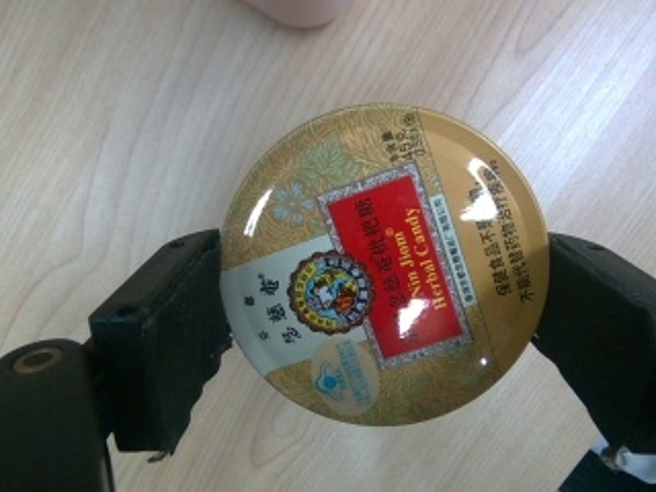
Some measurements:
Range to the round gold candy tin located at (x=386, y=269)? 8.9cm
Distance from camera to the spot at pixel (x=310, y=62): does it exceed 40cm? no
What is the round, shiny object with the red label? It is a tin of Nin Jiom Herbal Candy.
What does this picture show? The picture shows a black gripper holding a round, decorated candy tin over a pale wooden surface.
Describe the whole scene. A black gripper holds a round gold tin between its two jaws above a light wood-grain surface. The tin's lid has a red label, floral patterns and Chinese writing. Part of a pale pink object shows at the top edge of the photo.
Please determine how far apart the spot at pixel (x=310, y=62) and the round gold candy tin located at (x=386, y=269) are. 12.7cm
